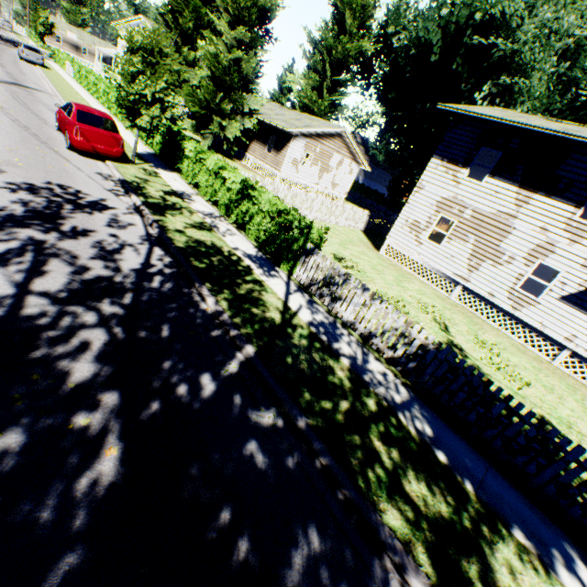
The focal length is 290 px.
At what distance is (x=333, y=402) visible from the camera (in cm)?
527

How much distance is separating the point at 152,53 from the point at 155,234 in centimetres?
819

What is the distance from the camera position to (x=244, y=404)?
4613 millimetres

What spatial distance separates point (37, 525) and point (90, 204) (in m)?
8.27

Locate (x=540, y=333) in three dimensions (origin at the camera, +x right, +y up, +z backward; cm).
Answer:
(1109, -179, -1316)

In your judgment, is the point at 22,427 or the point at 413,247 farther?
the point at 413,247

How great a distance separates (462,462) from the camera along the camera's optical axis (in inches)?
207

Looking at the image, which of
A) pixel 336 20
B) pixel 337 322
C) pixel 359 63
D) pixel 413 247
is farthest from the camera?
pixel 359 63

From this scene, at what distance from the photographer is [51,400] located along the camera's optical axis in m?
3.52

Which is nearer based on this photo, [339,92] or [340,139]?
[340,139]

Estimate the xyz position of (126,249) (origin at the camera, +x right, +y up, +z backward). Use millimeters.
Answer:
(-4050, 1054, -7102)

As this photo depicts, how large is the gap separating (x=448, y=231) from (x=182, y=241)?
14.4m

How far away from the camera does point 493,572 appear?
3762 millimetres

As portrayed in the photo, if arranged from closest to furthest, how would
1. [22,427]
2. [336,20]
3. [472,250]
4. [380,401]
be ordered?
[22,427], [380,401], [472,250], [336,20]

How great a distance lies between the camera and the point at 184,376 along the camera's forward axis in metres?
4.61

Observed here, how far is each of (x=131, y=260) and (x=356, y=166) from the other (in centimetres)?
3009

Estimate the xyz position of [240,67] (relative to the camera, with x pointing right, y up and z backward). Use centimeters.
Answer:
(-461, 1975, -2564)

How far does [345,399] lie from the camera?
5.46m

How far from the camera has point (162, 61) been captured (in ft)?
37.8

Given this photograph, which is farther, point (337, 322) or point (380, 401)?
point (337, 322)

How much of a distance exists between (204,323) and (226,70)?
27.8 metres

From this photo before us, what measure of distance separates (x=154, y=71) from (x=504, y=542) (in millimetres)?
15567

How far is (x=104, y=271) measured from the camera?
603cm
